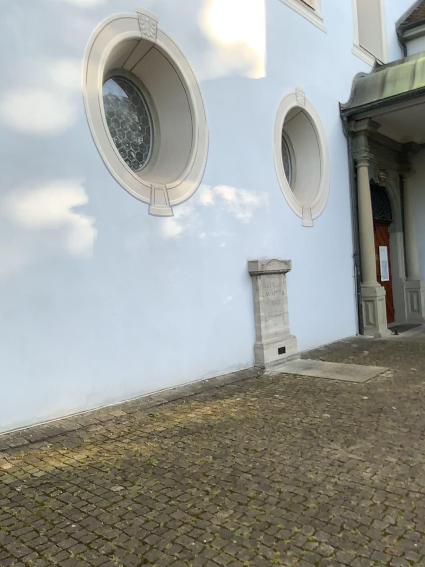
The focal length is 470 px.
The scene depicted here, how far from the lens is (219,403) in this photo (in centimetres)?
492

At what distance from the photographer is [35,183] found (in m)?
4.43

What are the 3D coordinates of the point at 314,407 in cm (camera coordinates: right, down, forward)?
(100, 127, 459)

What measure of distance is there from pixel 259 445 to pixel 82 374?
6.62ft

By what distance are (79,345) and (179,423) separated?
1301 millimetres

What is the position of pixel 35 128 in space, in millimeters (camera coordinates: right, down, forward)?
(-1664, -1406, 4449)

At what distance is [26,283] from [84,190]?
1.16 metres

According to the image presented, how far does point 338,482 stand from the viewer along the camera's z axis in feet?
9.61

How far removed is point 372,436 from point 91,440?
227 centimetres

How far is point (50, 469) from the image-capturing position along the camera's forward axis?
10.9ft

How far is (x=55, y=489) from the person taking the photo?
3.01m

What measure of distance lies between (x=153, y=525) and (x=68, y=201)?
322 cm

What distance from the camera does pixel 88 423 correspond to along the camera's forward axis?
4.35 m

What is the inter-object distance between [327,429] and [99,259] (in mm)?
2816

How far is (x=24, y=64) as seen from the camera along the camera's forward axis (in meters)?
4.38

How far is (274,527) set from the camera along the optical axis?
8.03ft

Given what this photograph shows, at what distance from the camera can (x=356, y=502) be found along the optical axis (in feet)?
8.77

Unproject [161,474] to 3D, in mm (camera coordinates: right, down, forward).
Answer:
(-337, 1326, 3176)
